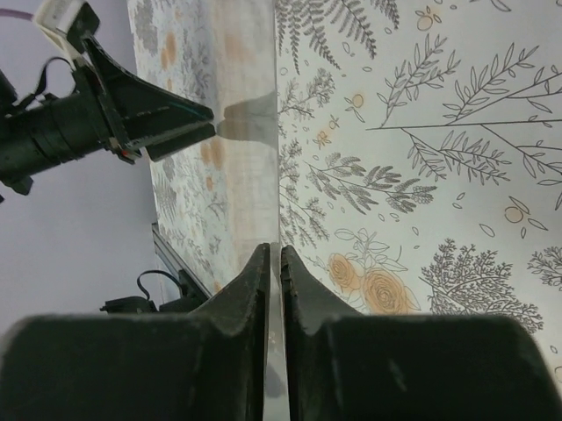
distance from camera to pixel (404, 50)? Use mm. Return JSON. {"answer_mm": 178}
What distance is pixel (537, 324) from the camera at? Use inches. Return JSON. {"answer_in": 6.0}
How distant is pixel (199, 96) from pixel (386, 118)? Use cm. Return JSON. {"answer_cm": 28.5}
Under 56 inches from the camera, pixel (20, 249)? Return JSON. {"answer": true}
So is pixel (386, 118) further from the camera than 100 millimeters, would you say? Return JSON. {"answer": true}
